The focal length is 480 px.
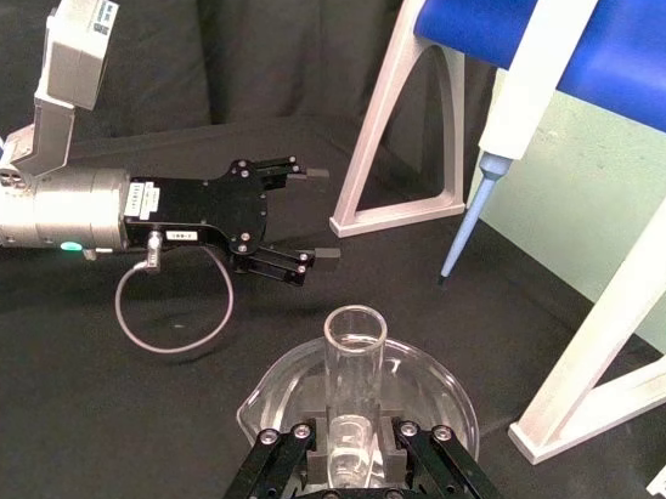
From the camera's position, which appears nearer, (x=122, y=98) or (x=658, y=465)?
(x=658, y=465)

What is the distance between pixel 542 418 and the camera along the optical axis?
0.309 metres

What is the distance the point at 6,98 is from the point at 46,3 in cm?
13.8

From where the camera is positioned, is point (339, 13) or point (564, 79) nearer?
point (564, 79)

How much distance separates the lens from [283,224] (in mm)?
529

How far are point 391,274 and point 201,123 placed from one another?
42.8 cm

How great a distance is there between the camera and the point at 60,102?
0.231 metres

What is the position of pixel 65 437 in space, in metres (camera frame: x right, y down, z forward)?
(-0.176, 0.124, 0.307)

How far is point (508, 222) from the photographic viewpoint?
36.61 inches

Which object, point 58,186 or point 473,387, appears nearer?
point 58,186

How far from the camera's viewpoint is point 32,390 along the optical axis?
0.333 meters

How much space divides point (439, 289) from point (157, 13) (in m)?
0.510

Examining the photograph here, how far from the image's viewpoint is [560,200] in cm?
81.0

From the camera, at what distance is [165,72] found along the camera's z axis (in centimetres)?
66.5

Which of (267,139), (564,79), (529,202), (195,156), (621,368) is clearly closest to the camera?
(564,79)

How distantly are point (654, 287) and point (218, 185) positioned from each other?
0.899 feet

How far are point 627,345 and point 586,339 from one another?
0.170 meters

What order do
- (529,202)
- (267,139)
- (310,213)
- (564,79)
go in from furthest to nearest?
(529,202) → (267,139) → (310,213) → (564,79)

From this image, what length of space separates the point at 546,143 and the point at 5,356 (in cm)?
79.9

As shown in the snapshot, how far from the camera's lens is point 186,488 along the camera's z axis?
287 millimetres

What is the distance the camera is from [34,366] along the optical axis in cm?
35.0

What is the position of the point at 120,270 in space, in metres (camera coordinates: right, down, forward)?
(-0.201, 0.020, 0.446)

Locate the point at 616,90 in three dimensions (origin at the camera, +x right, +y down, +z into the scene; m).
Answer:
(0.158, -0.089, 0.269)
